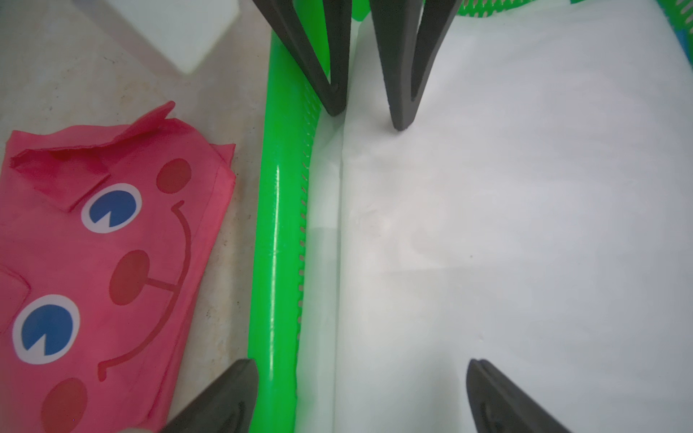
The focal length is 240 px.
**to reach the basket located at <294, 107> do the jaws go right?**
no

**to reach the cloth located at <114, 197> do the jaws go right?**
no

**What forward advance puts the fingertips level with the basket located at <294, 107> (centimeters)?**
8.7 centimeters or so.

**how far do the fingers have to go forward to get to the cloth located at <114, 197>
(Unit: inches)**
Around 5.4 inches to go.

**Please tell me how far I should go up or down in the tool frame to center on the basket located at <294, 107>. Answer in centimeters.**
The gripper should go 8.3 centimeters up.

